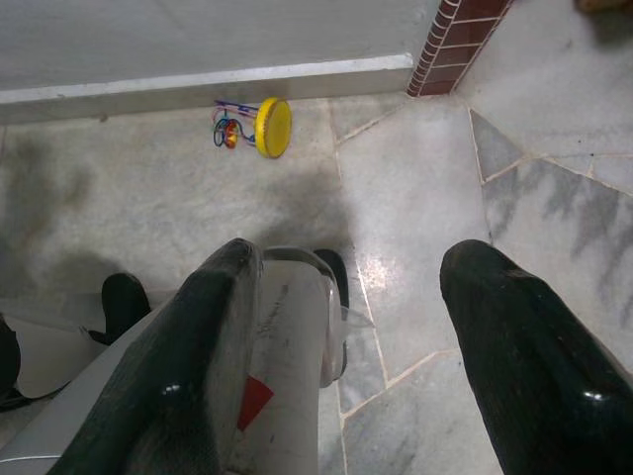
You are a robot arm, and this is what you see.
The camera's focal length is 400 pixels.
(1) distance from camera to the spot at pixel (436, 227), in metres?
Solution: 0.623 m
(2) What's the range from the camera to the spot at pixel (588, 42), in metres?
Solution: 0.601 m
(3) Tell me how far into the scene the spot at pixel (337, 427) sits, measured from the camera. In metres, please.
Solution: 0.628 m
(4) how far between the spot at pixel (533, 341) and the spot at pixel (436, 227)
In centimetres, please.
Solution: 58.2 cm
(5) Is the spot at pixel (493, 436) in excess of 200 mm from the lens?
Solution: nope
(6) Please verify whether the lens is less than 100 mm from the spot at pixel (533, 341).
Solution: yep
